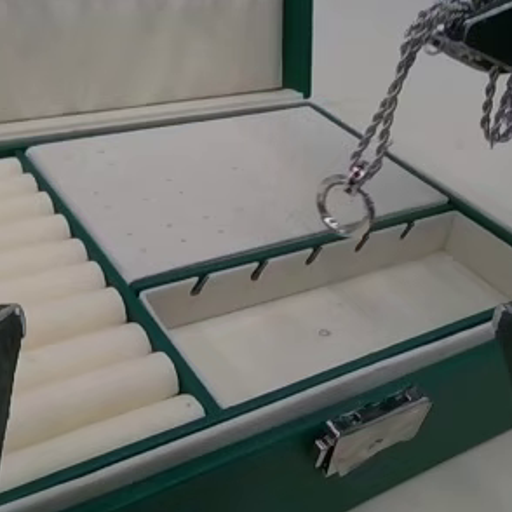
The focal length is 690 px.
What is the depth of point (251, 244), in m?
0.235
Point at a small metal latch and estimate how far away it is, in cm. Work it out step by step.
Pixel: (366, 431)
Edge pixels: (316, 459), (428, 398)
Apparent size = √((428 - 316)² + (459 - 398)²) = 128 px
True size ≈ 3.5 cm
Distance = focal length · true size / apparent size = 690 · 3.5 / 128 = 18.9 cm
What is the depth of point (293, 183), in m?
0.272
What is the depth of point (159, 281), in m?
0.211
